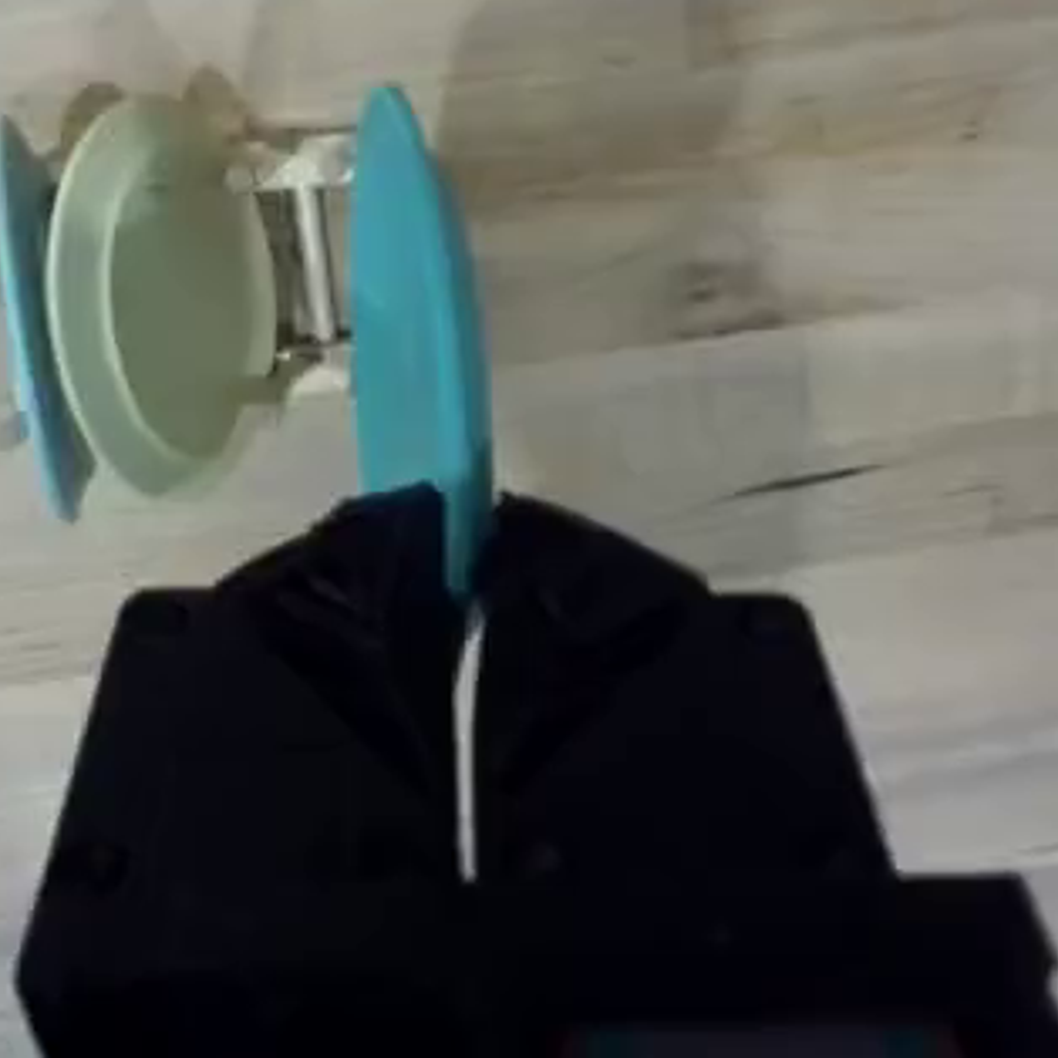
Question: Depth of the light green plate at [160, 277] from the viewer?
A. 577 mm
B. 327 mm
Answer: B. 327 mm

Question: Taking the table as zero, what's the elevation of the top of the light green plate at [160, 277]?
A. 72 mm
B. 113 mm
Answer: B. 113 mm

